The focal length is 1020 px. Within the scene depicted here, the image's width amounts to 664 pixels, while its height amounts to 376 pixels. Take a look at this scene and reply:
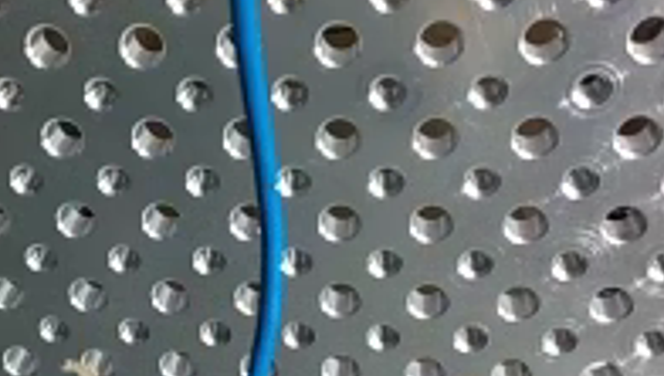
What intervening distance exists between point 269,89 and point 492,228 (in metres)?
0.06

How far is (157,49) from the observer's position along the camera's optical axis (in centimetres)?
21.6

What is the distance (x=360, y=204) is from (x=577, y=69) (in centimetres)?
5.2

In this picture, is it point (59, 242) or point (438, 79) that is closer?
point (438, 79)

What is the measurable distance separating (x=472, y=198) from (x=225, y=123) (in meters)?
0.06

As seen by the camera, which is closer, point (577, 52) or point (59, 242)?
point (577, 52)

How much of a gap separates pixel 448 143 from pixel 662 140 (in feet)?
0.14

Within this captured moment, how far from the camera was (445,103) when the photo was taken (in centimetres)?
21.4

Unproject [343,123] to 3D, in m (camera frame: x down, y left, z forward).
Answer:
(-0.014, -0.002, 0.224)

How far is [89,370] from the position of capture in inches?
9.61

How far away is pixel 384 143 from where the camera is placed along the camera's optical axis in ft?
0.72

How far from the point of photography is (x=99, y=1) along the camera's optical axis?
0.21 meters

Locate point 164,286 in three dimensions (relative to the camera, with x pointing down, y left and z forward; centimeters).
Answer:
(2.3, 4.0, 24.0)

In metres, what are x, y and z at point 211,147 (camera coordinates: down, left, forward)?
(-0.009, 0.026, 0.221)

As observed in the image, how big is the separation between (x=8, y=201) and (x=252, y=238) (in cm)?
5.6

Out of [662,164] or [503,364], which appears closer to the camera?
[662,164]

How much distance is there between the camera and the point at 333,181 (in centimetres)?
22.3

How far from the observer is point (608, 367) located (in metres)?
0.24

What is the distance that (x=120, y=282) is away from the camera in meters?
0.24

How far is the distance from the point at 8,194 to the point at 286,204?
0.06 metres

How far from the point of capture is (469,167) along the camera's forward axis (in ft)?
0.72
